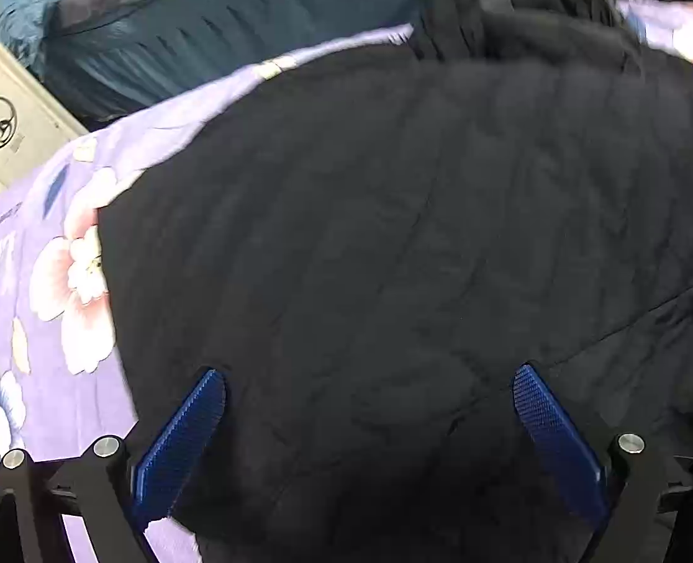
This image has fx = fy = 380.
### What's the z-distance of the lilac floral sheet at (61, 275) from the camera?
24.5 cm

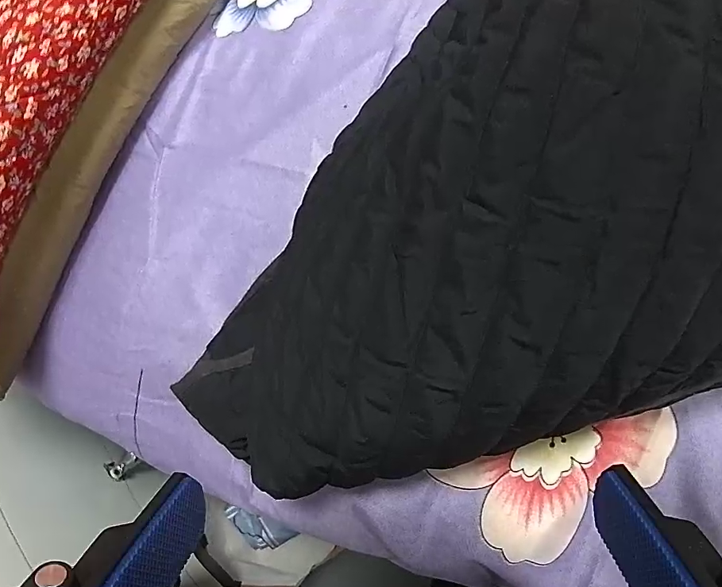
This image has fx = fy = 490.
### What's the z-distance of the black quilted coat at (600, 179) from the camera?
14.2 cm

